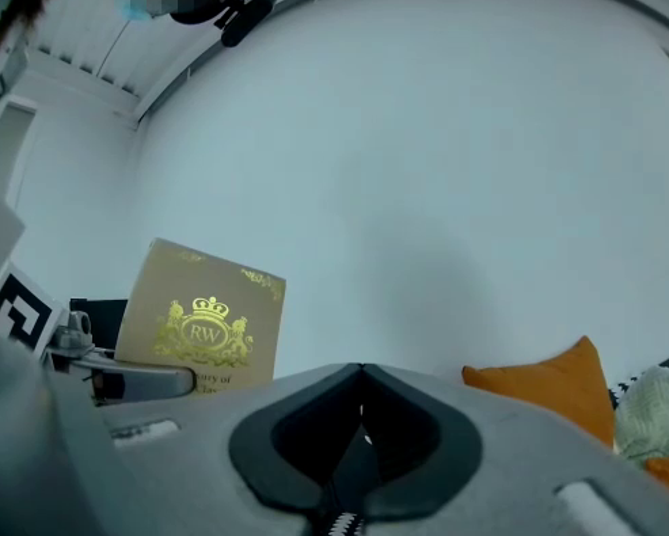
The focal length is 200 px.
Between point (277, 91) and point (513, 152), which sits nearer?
point (513, 152)

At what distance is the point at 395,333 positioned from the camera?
47.3 centimetres

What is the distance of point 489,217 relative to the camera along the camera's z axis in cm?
38.7

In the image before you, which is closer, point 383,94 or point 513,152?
point 513,152

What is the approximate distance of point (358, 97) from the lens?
1.704 ft

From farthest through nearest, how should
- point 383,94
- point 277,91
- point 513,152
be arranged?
point 277,91 → point 383,94 → point 513,152

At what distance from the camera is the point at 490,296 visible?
0.39 meters

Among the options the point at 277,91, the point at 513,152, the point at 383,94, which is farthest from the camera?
the point at 277,91

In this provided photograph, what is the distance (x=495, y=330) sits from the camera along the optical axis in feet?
1.23

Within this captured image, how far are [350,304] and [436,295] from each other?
212 millimetres

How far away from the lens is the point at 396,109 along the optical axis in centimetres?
47.4

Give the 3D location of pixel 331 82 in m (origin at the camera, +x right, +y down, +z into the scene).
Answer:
(-0.030, -0.635, 0.558)

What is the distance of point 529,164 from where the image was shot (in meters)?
0.34

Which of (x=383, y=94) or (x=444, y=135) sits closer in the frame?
(x=444, y=135)

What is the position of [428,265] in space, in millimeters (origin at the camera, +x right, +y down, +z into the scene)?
(217, -6, 446)

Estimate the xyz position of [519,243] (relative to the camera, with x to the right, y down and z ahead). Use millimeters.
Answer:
(420, -54, 357)

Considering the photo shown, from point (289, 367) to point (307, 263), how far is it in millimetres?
315

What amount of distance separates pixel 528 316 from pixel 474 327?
0.14 metres

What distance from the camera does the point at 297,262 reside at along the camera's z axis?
58.1cm

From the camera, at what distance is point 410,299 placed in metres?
0.46

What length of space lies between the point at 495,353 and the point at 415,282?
26.1 centimetres

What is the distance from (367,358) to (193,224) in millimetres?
850

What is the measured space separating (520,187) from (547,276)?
22.3 centimetres
